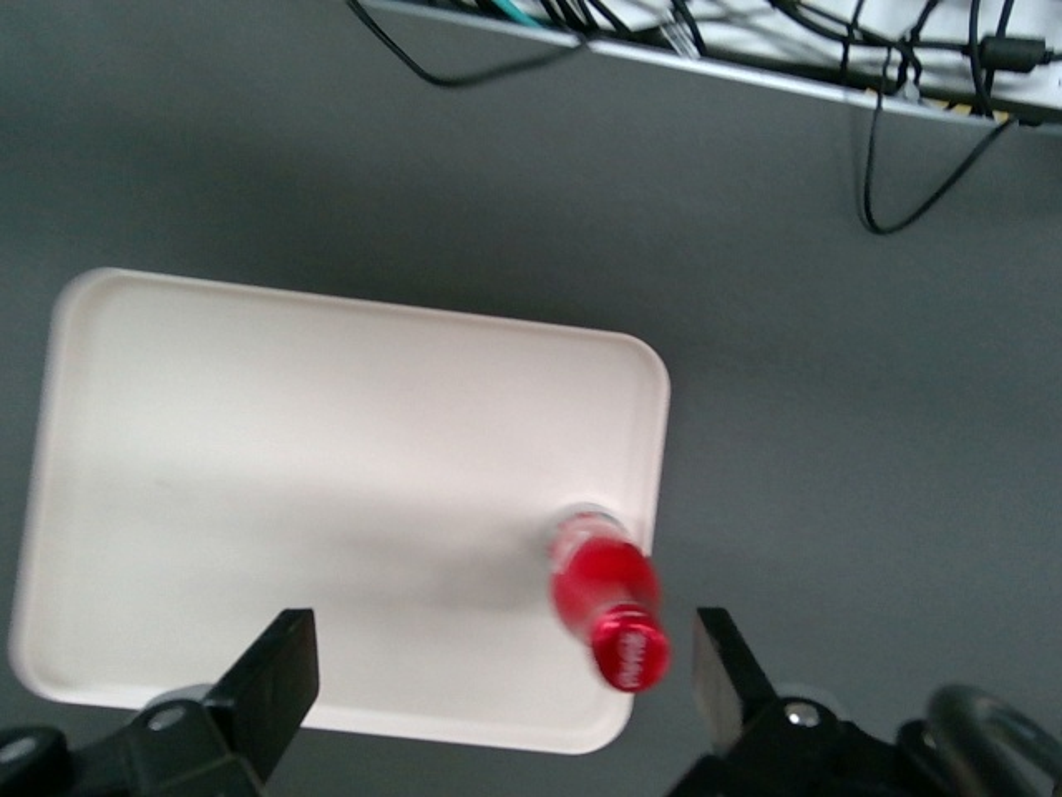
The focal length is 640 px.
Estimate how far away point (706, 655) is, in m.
0.12
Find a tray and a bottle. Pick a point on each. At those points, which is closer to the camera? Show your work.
Tray: pixel (299, 484), depth ≈ 37.6 cm
Bottle: pixel (606, 596), depth ≈ 24.4 cm
Depths: 24.4 < 37.6
Answer: bottle
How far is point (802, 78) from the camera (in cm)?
40.6
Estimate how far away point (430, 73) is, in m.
0.39
